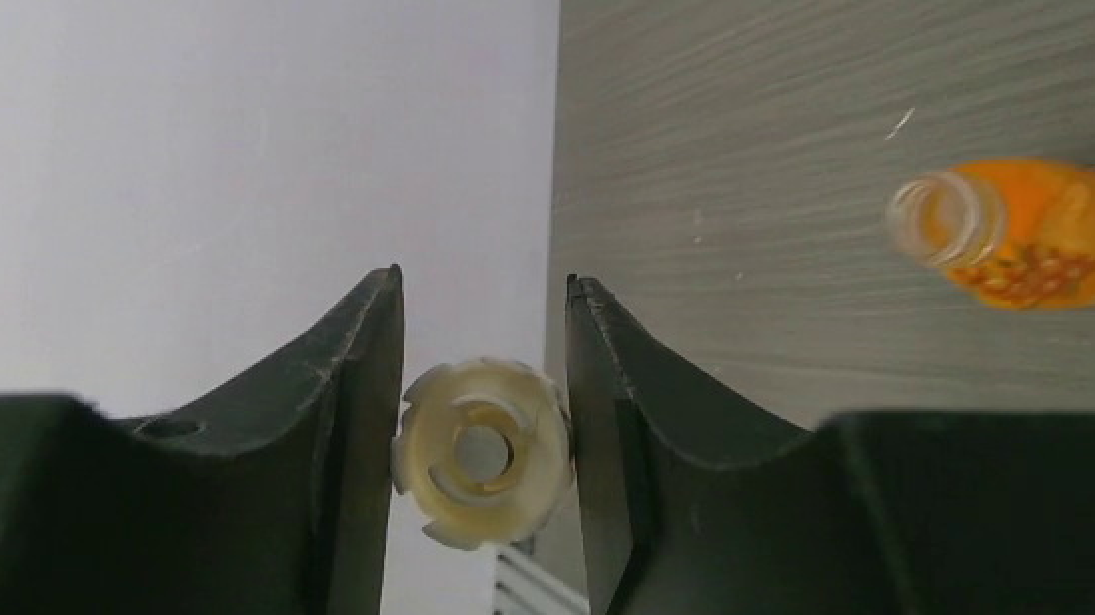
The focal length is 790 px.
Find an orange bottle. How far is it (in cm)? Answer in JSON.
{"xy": [1030, 234], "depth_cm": 30.6}
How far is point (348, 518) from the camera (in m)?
0.09
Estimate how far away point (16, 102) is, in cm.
69.3
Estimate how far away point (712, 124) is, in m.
0.61
